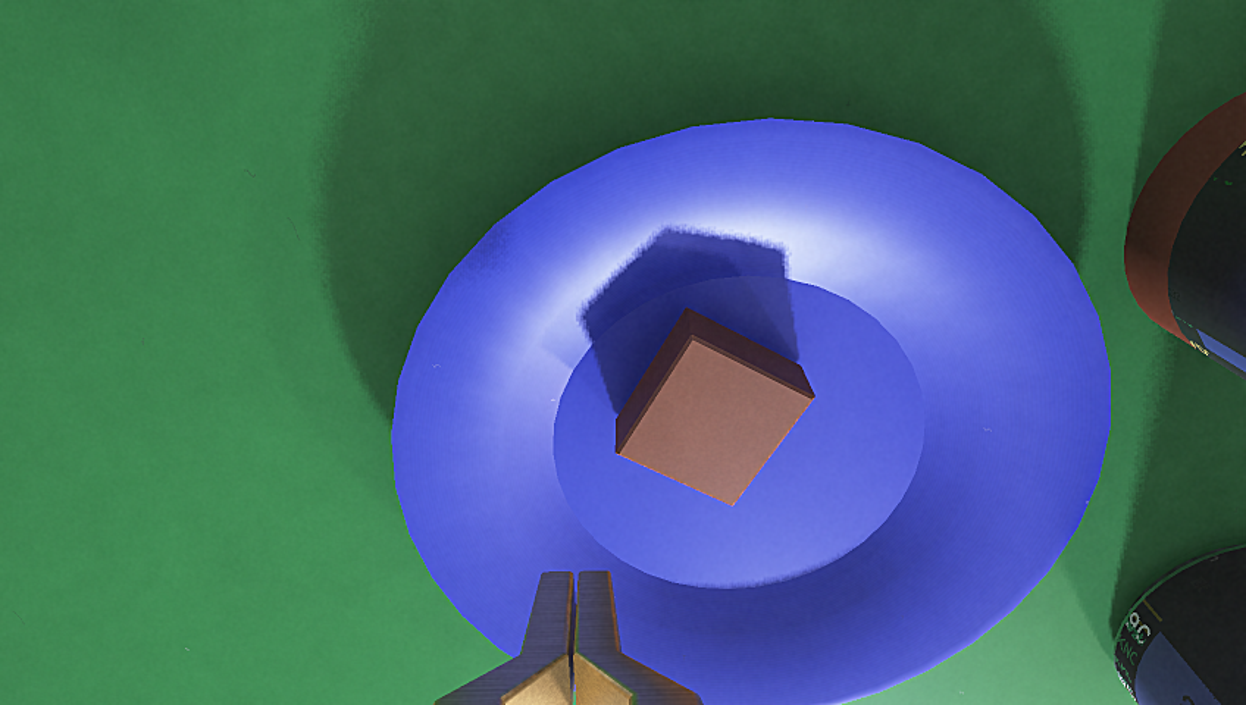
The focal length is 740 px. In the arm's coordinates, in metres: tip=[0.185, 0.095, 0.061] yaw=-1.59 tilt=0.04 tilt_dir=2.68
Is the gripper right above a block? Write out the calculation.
Block: pixel (711, 409)
Going straight down, the gripper lands at: (587, 483)
Error right in the picture ~ 0.029 m
Error up in the picture ~ 0.032 m
Picture right, in the arm's axes = (cos(yaw), sin(yaw)) = (cos(-1.59), sin(-1.59)) = (-0.019, -1.000)
Picture up, in the arm's axes = (-sin(yaw), cos(yaw)) = (1.000, -0.019)
Move = error right * picture right + error up * picture up = 0.029 * (-0.019, -1.000) + 0.032 * (1.000, -0.019) = (0.031, -0.030) m
Target = tip + move = (0.185, 0.095) + (0.031, -0.030) = (0.216, 0.065) m
Length of the move = sqrt(0.031**2 + (-0.030)**2) = 0.043 m
Lined up (within 0.02 m)? 0.043 >= 0.02, so no
